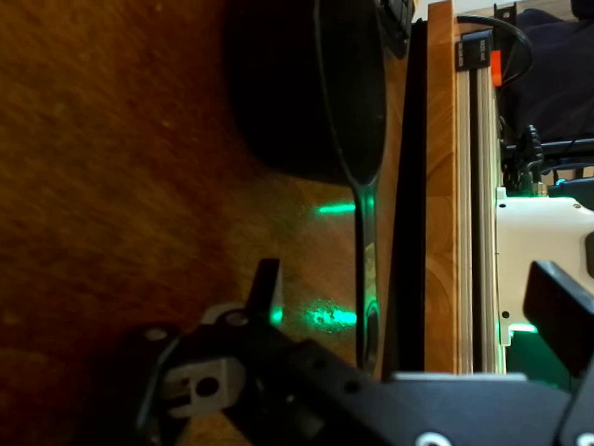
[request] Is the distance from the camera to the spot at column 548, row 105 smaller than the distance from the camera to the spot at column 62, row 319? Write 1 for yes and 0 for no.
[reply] 0
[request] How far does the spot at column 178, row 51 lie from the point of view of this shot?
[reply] around 5.4 inches
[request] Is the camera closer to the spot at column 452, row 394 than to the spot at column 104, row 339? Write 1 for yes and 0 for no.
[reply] 1
